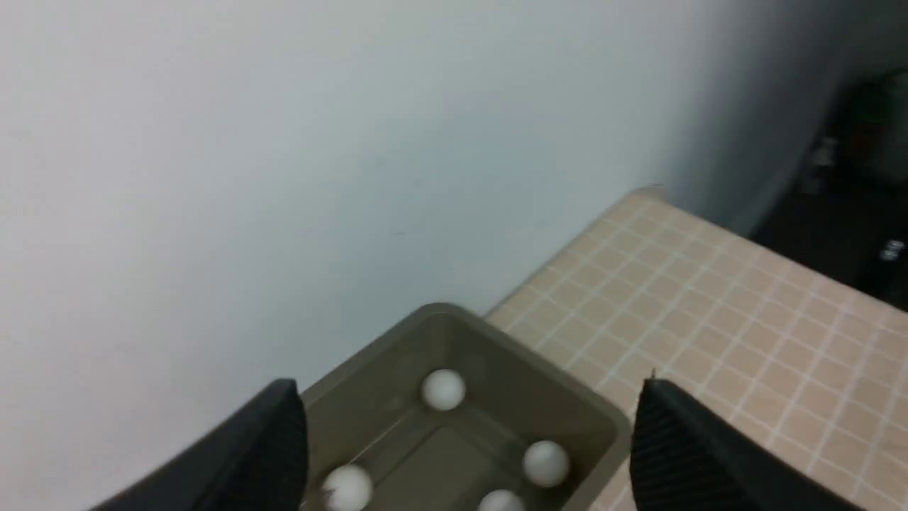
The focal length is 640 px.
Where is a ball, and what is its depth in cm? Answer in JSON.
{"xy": [443, 384], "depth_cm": 61.5}
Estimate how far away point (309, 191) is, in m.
0.419
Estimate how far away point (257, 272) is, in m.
0.420
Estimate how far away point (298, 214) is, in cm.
42.2
